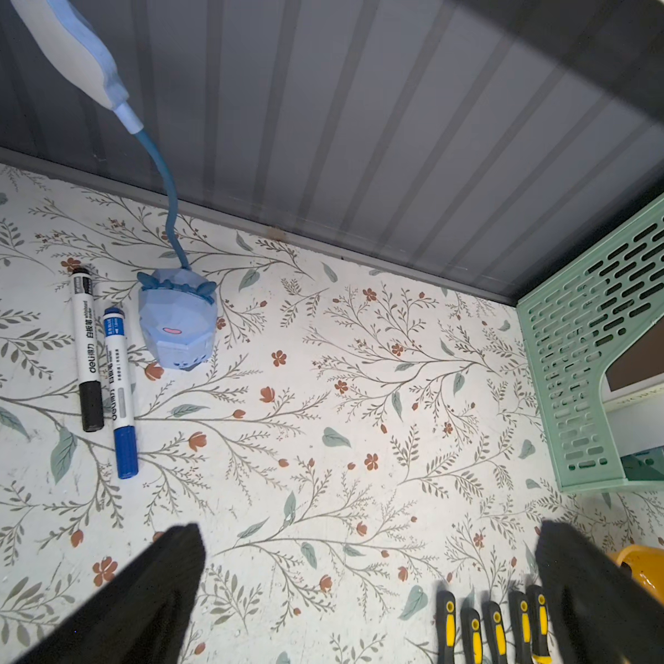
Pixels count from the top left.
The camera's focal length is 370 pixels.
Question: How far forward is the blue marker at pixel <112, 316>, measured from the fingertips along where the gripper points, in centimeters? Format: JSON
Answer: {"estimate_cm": 24.0}

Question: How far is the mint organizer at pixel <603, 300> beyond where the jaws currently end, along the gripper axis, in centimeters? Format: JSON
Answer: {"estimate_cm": 34.2}

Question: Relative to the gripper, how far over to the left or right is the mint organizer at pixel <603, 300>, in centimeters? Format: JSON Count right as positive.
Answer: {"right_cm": 28.1}

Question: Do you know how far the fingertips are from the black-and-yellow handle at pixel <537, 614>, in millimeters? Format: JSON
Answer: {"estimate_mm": 396}

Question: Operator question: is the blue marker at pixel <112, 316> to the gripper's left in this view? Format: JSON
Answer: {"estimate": true}

